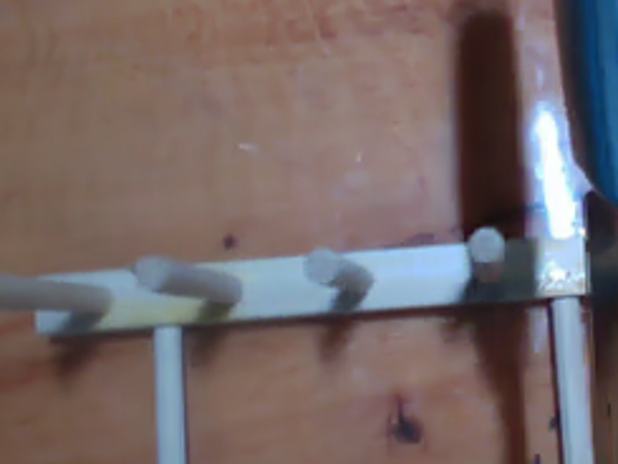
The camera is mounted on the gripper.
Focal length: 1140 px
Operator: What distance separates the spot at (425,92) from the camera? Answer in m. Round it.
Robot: 0.39 metres
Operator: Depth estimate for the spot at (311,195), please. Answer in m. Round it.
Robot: 0.39 metres
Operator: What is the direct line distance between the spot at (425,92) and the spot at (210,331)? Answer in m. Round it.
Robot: 0.11 metres
